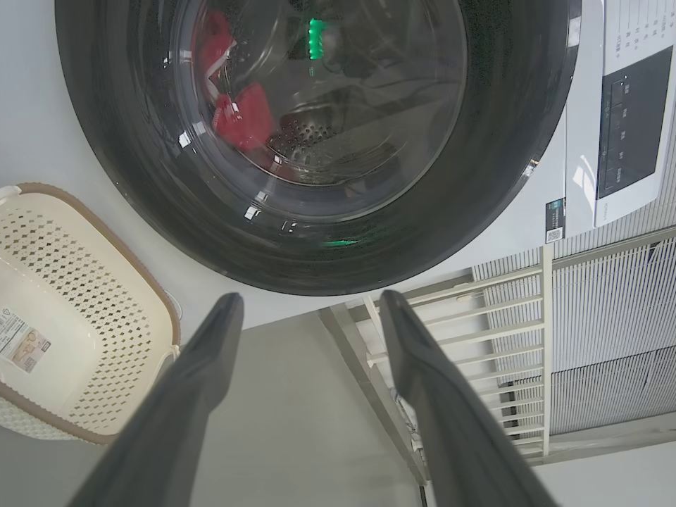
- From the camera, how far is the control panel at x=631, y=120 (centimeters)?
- 41.3 cm
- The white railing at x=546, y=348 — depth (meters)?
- 2.003 m
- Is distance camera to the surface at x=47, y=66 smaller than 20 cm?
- no
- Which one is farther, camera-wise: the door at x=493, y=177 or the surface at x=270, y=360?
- the surface at x=270, y=360
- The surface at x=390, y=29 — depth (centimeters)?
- 37.9 cm
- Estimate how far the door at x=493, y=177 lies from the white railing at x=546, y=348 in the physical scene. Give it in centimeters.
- 200.8 cm
